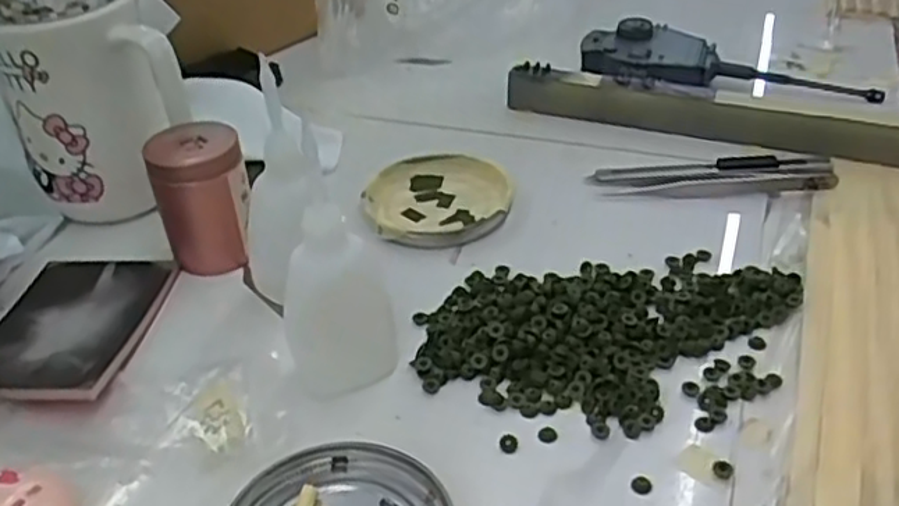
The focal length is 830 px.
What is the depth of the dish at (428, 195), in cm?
45.6
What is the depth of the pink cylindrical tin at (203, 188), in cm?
41.4
